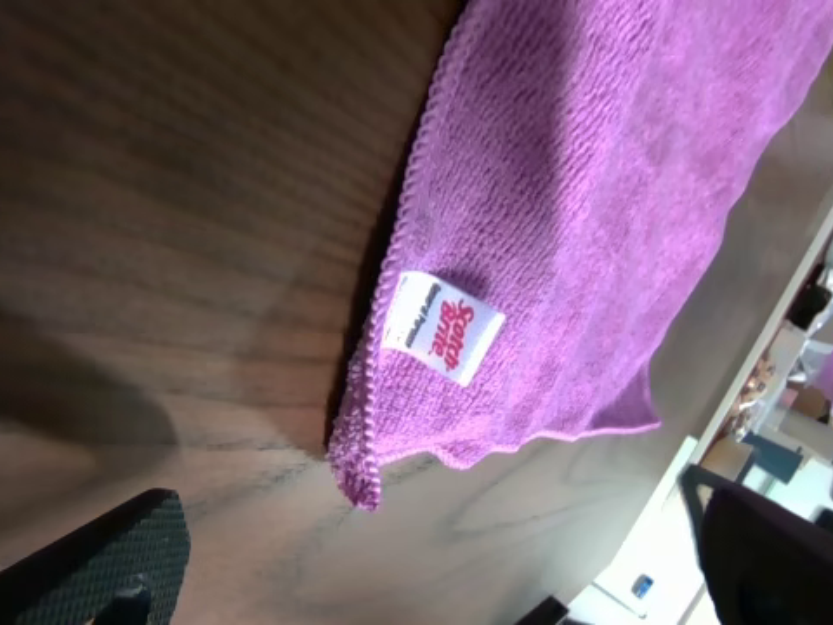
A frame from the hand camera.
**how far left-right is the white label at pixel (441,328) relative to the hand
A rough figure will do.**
3 mm to the right

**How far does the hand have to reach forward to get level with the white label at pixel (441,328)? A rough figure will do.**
49 mm

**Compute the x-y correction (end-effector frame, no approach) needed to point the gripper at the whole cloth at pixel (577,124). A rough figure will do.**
36 mm to the right, then 53 mm up

